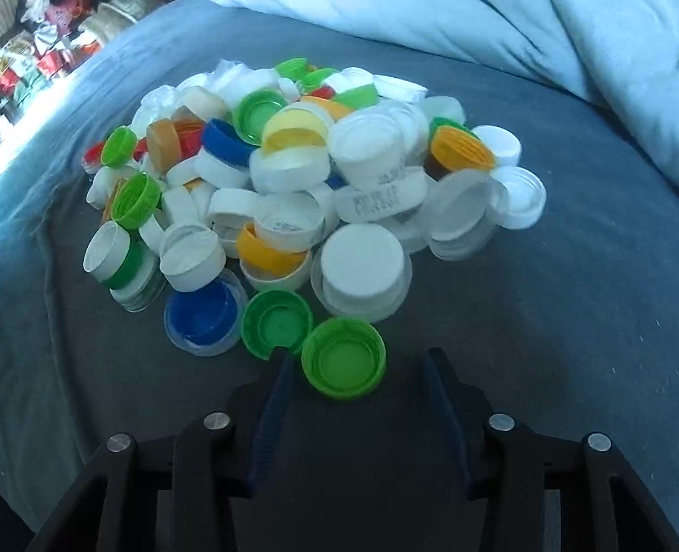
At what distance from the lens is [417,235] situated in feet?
0.433

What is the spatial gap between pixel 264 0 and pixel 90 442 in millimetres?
596

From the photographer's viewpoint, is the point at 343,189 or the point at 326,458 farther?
the point at 343,189

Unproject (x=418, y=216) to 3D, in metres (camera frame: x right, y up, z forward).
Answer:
(0.030, 0.023, 0.126)

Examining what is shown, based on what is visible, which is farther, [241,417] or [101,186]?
[101,186]

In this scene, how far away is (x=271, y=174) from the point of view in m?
0.136

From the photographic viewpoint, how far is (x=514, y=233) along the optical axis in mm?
140

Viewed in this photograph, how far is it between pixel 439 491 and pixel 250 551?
0.233ft

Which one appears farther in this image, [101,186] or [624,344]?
[101,186]

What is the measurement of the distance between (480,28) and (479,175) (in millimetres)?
196

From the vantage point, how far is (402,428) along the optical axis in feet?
0.353

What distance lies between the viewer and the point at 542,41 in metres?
0.173

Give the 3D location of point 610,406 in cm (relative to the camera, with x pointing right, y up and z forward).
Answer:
(10.1, -5.1, 9.1)

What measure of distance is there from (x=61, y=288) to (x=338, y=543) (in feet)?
0.708

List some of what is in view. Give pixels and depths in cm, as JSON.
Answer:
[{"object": "bed", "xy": [611, 328], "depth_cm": 10.7}, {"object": "light-green cap", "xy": [344, 364], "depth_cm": 11.5}]

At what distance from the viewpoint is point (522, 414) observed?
10.1cm

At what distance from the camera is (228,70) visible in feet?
0.677

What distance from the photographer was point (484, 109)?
198 mm
